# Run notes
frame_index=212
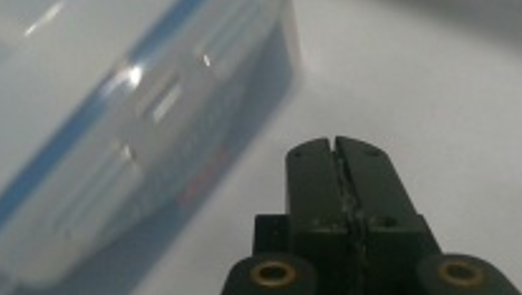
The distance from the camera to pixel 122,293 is sixteen centimetres.
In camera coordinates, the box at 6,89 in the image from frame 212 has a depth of eleven centimetres.
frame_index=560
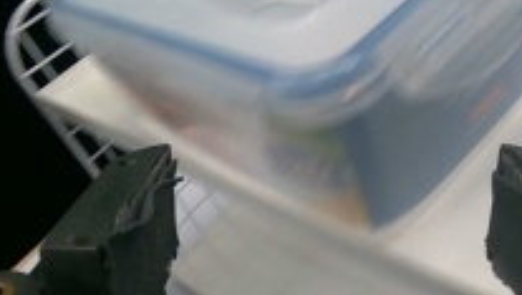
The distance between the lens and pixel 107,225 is eight centimetres.
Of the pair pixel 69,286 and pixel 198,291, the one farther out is pixel 198,291.
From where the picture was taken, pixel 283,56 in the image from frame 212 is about nineteen centimetres away.
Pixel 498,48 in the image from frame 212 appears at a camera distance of seventeen centimetres.
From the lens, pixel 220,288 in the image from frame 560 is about forty-three centimetres away.
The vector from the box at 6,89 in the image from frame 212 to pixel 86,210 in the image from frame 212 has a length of three centimetres.
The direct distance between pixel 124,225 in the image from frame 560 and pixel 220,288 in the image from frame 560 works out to thirty-seven centimetres.
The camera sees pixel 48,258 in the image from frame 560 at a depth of seven centimetres.
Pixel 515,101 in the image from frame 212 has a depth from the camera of sixteen centimetres.
